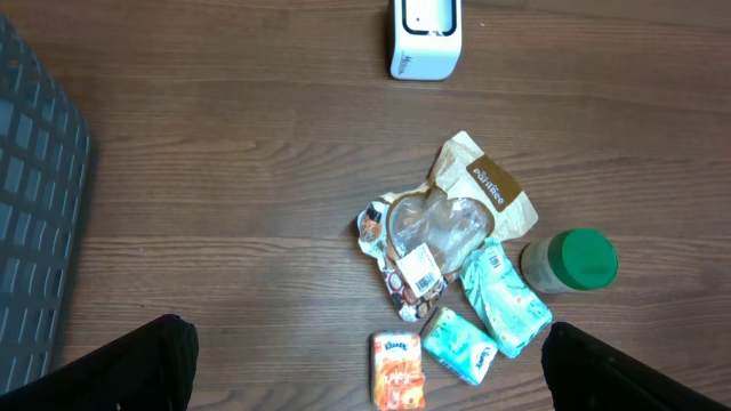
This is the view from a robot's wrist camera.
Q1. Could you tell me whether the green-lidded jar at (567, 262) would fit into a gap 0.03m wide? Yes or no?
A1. No.

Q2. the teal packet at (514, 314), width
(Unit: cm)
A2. About 6.7cm.

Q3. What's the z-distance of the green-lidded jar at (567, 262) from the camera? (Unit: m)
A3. About 0.386m.

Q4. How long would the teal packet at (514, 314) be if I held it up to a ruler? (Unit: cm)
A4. About 11.2cm.

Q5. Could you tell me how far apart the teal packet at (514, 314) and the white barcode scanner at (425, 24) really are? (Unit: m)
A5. About 0.370m.

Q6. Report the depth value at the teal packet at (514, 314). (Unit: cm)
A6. About 42.0cm.

